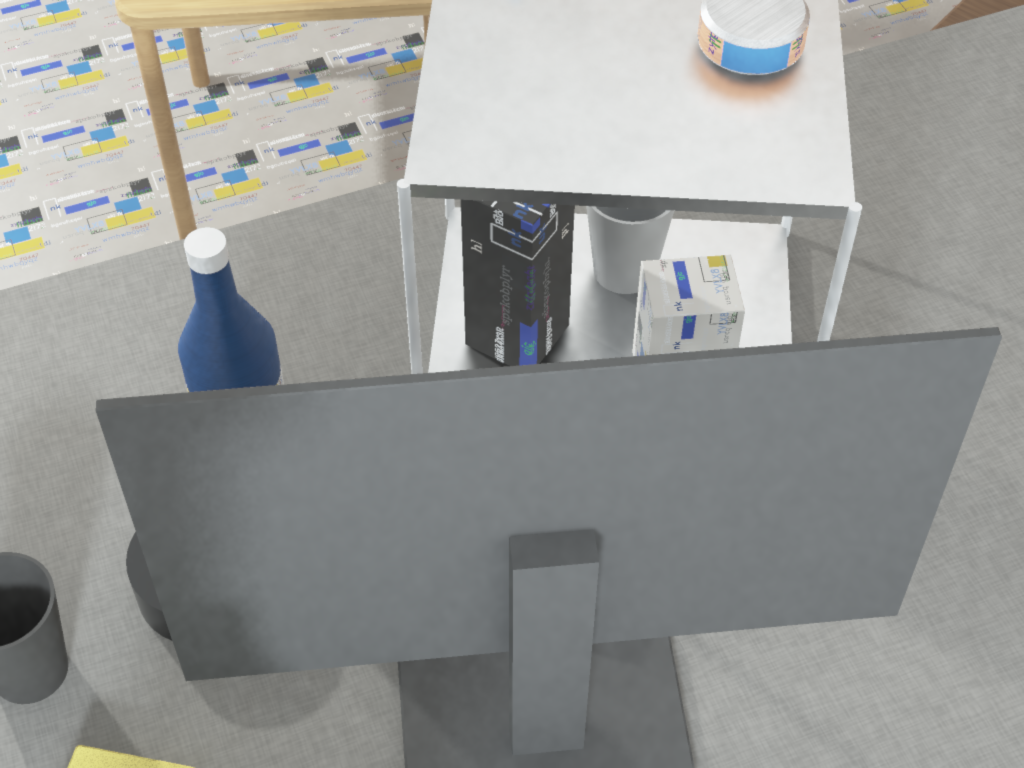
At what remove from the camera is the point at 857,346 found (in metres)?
0.921

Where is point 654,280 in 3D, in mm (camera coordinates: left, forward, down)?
(-121, 1362, -88)

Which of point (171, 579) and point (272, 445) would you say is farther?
point (171, 579)

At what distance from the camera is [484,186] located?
3.874 ft

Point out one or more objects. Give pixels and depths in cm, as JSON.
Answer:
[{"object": "box", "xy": [516, 277], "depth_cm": 136.3}]

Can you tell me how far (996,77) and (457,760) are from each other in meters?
0.971

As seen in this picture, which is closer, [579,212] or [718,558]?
[718,558]

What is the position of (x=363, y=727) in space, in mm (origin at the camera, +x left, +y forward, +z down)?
(116, 1258, 268)

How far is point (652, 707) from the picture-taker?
125.8 centimetres

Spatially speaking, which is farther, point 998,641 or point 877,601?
point 998,641

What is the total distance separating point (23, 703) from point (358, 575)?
14.82 inches

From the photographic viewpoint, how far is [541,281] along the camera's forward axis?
4.516 ft

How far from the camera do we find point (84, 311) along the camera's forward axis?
1.521m

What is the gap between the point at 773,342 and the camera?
1.481 meters

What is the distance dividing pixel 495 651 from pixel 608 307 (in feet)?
1.480

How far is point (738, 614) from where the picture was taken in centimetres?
115.0

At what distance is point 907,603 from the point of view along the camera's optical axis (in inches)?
52.25

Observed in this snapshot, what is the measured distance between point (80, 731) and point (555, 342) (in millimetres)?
536
